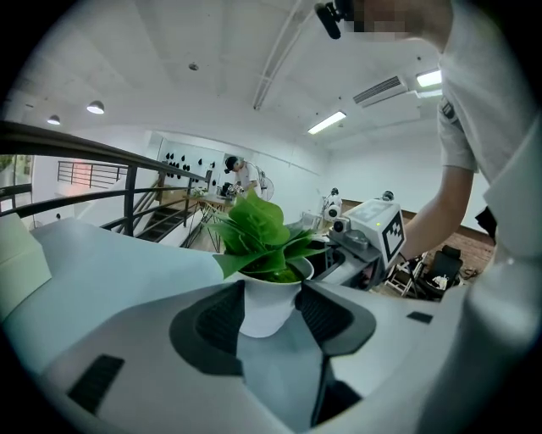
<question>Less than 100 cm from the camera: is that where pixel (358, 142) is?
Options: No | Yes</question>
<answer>No</answer>
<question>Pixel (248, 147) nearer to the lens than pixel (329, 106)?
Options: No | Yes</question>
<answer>No</answer>
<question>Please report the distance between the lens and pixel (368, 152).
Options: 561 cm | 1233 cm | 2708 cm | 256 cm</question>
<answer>256 cm</answer>
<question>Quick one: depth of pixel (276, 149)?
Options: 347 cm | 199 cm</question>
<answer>347 cm</answer>
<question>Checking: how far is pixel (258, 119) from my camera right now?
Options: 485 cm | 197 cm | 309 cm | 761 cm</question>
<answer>309 cm</answer>
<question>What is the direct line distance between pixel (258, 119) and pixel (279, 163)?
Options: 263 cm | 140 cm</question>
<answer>140 cm</answer>
